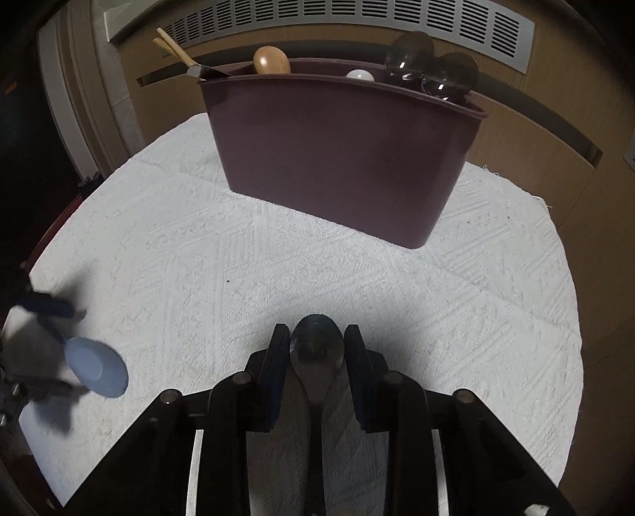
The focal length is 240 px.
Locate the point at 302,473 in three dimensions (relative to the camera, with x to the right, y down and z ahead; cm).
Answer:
(-0.7, 9.6, 8.6)

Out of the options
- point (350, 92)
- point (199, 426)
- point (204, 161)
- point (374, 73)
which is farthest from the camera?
point (204, 161)

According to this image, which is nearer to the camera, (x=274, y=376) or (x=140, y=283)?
(x=274, y=376)

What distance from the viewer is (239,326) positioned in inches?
5.22

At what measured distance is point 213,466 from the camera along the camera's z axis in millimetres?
41

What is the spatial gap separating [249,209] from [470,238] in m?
0.182

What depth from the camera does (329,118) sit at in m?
0.113

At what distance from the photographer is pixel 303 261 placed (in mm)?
158

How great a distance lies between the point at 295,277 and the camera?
15.1 cm

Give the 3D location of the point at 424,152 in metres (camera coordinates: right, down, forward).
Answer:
(0.055, -0.060, 0.105)

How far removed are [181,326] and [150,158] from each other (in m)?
0.280

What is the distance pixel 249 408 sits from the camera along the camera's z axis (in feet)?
0.224

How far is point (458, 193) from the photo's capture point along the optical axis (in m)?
0.203

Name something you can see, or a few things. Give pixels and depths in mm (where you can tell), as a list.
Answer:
- bench (199, 246): 167 mm
- dark purple bin (341, 159): 132 mm
- wooden spoon (272, 60)
- metal spoon (316, 349): 108 mm

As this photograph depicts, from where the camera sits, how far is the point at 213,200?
196mm

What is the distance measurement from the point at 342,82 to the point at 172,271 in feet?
0.527

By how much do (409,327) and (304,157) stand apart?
0.121 metres

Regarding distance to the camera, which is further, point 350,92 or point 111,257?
point 111,257
